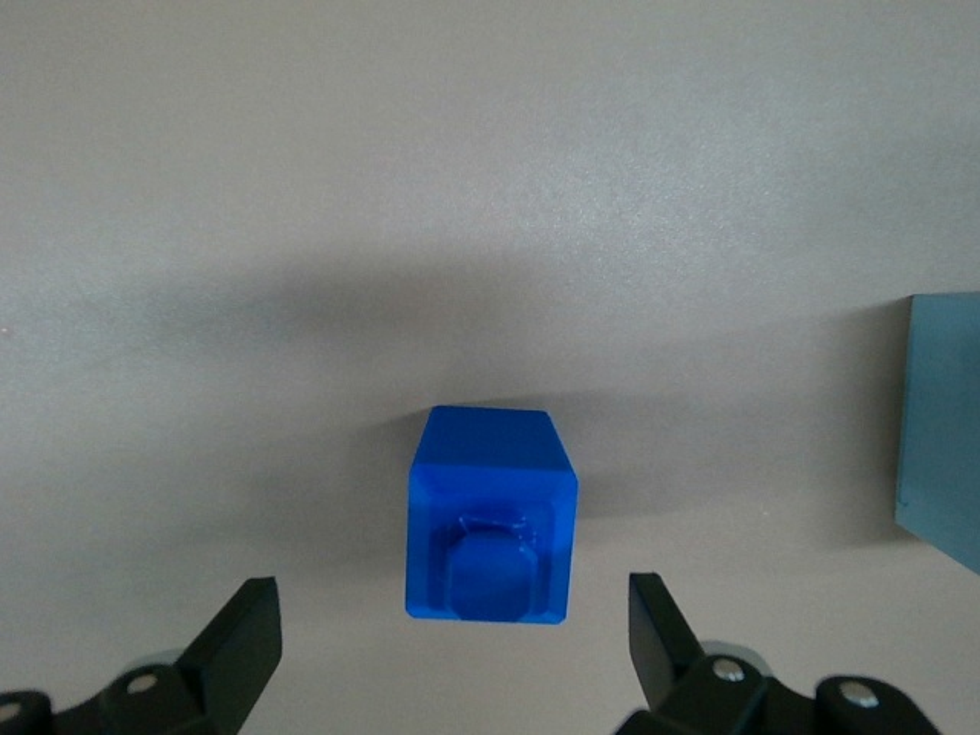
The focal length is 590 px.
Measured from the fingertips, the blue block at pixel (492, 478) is 26 millimeters away.
